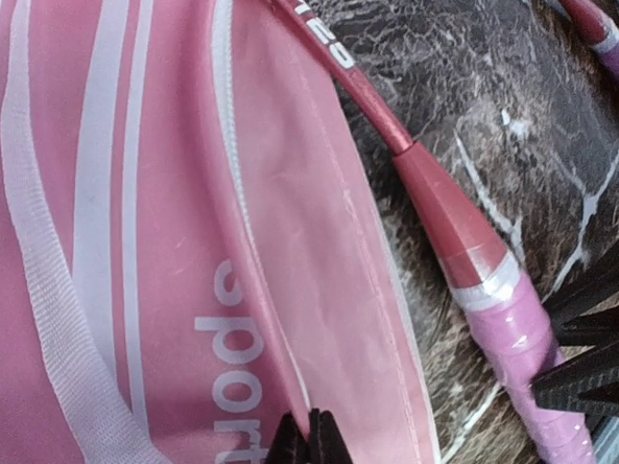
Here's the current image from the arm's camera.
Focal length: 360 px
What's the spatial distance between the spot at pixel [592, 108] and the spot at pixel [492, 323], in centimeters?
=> Going straight from the spot at pixel [592, 108] to the spot at pixel [492, 323] covers 15.1 cm.
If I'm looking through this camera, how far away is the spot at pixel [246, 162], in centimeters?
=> Seen from the camera, the spot at pixel [246, 162] lies at a depth of 9.0 cm.
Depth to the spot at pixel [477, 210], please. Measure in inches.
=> The spot at pixel [477, 210] has a depth from the camera of 3.7 in.
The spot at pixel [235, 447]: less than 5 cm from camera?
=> no
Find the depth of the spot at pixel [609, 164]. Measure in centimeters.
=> Relative to the camera, the spot at pixel [609, 164] sits at a depth of 15.4 cm.
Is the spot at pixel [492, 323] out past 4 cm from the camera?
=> yes
